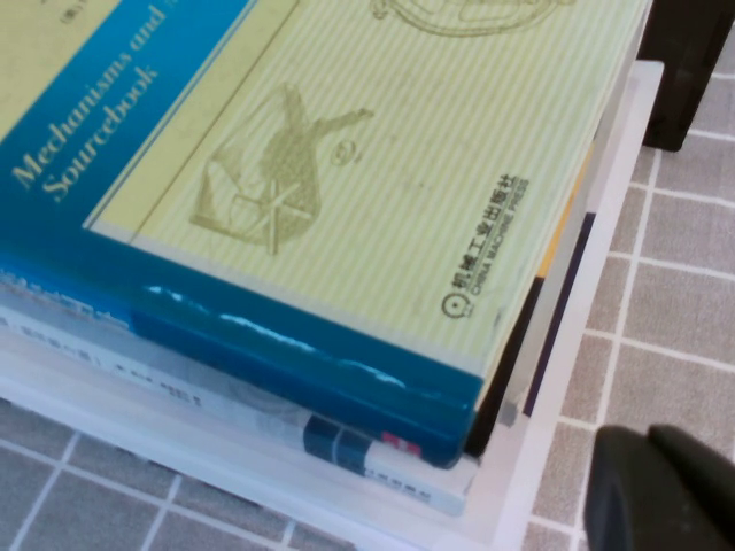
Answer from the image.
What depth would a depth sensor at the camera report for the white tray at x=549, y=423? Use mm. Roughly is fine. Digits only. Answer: 222
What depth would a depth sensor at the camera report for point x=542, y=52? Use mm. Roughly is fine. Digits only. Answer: 195
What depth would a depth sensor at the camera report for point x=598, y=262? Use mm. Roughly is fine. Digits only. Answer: 250
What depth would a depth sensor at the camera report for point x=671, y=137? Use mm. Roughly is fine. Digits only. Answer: 311
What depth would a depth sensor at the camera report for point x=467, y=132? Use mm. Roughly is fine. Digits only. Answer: 184
